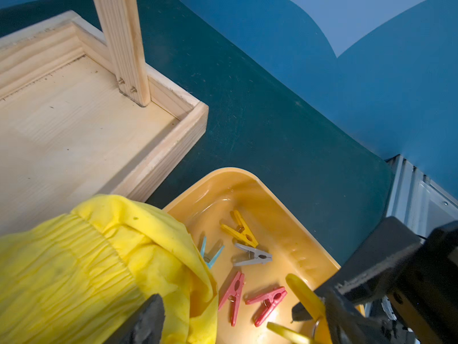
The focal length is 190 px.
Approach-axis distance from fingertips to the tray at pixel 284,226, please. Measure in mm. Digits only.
145

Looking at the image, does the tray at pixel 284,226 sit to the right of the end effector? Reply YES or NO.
YES

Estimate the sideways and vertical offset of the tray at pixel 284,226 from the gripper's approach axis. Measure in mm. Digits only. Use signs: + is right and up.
(55, -74)

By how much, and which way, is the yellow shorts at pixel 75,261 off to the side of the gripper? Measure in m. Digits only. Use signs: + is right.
-0.077

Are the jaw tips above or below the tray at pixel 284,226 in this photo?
below

